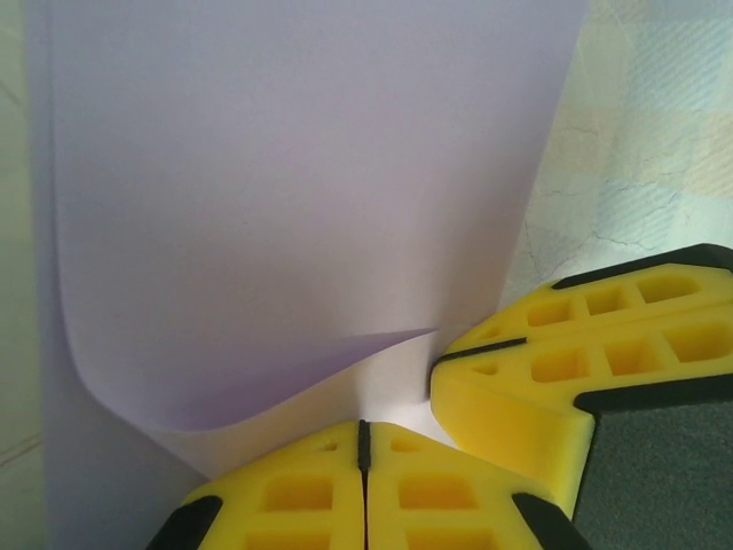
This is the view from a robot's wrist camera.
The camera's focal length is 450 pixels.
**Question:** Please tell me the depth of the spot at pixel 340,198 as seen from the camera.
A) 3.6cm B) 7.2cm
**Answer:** B

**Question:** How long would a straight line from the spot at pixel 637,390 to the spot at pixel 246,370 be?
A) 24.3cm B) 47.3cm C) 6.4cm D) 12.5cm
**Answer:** C

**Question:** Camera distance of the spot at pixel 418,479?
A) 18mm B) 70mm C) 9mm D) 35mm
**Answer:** B

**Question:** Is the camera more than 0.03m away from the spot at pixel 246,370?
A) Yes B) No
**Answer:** A

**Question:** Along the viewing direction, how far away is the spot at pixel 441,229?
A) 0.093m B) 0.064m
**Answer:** A

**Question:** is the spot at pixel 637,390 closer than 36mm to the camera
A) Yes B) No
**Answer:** B

